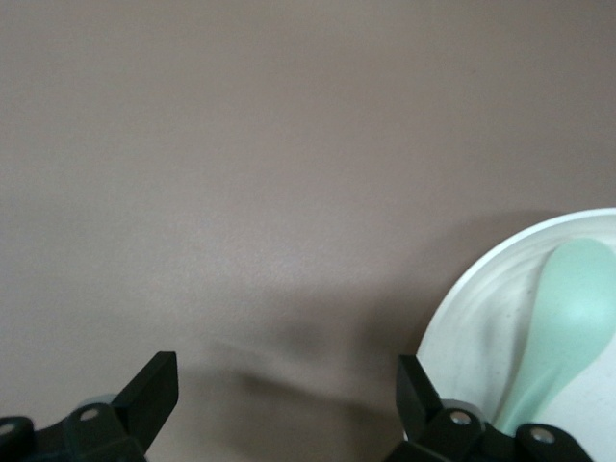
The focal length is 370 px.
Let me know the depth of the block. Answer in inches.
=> I can't see the block here.
Say the depth of pixel column 363, row 440. Answer in inches.
=> 7.2 inches.
Next: pixel column 442, row 98 or pixel column 162, row 396, which is closer to the camera?
=> Pixel column 162, row 396.
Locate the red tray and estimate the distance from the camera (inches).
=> I don't see the red tray anywhere in the frame.
Find the depth of the spoon. Answer in inches.
=> 7.0 inches.
